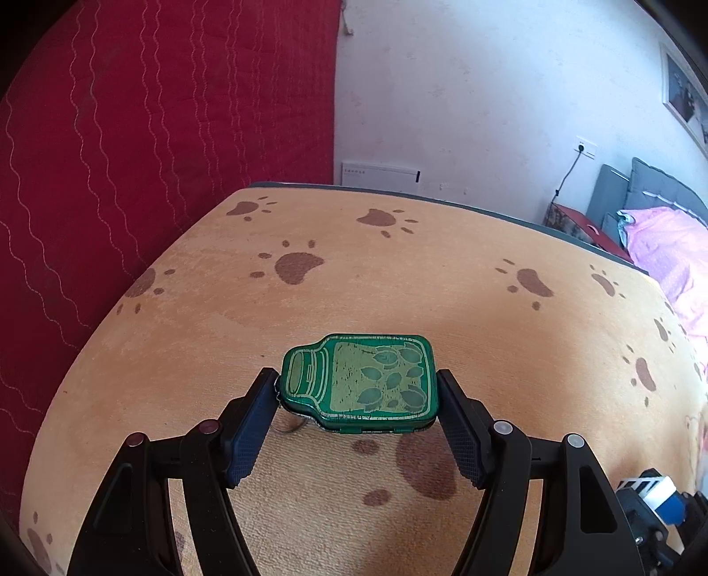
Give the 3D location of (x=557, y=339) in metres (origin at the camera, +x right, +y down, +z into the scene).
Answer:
(0.162, 0.030, 0.173)

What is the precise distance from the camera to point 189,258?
8.95 inches

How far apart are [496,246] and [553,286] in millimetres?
76

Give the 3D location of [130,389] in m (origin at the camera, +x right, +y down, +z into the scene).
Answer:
(-0.147, 0.057, 0.127)

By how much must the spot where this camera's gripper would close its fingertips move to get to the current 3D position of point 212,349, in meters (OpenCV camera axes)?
(-0.092, -0.004, 0.027)

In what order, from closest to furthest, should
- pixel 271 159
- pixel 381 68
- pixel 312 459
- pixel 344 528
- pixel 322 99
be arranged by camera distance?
pixel 344 528 → pixel 312 459 → pixel 271 159 → pixel 322 99 → pixel 381 68

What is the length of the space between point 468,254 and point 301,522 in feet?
0.823

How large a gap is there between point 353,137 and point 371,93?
252 millimetres

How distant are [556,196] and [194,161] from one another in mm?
1641

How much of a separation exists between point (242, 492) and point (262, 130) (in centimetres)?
59.0

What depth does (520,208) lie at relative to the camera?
1244mm

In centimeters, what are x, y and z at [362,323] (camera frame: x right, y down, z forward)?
(0.5, 1.5, 17.9)

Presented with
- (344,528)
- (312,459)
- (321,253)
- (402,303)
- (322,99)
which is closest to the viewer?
(344,528)

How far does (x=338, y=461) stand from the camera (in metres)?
0.116

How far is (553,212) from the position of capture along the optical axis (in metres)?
1.098

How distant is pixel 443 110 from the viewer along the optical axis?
3.351 feet

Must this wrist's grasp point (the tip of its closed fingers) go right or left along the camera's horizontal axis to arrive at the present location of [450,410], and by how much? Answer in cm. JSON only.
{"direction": "right", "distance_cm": 3.6}

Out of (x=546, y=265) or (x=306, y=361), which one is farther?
(x=546, y=265)

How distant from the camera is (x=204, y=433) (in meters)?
0.069

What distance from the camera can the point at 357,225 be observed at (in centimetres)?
27.2

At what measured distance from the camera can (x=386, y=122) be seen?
3.653ft

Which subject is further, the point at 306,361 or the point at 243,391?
the point at 243,391

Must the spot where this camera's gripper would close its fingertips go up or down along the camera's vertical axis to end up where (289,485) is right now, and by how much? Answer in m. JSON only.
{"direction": "down", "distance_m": 0.052}

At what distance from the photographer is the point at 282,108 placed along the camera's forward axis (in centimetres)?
53.2

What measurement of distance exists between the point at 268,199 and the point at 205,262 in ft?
0.458

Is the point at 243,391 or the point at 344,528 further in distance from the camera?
the point at 243,391

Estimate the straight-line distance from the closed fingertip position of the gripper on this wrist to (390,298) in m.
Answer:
0.081
